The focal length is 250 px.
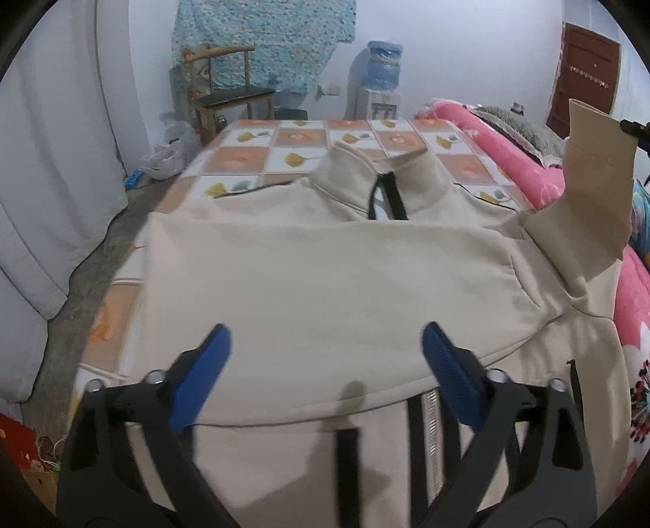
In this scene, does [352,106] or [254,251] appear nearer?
[254,251]

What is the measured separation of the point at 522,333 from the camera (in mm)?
165

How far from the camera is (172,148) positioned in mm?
1191

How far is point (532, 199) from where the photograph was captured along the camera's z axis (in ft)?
1.051

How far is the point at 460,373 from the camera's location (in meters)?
0.074

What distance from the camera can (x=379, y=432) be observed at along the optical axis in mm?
127

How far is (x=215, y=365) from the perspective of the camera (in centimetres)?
9.3

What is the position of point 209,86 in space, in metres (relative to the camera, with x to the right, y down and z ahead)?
(-0.833, -1.217, 1.300)

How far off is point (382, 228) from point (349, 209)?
4.1 cm

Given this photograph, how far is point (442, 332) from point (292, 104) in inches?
76.41

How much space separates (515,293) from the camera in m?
0.194

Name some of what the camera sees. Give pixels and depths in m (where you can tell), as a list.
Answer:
- water dispenser (382, 80)
- beige zip-up jacket (325, 276): 0.206 m
- chequered mat (251, 158): 0.359 m
- wooden chair (232, 97): 1.038 m

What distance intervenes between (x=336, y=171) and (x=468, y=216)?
0.174m

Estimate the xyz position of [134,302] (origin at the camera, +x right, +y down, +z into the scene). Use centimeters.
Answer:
(-18.1, 4.0, 18.0)

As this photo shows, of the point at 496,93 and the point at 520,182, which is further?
the point at 496,93

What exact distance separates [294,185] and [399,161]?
0.425 ft

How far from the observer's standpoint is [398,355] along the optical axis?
163 mm

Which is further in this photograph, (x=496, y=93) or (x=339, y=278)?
(x=496, y=93)
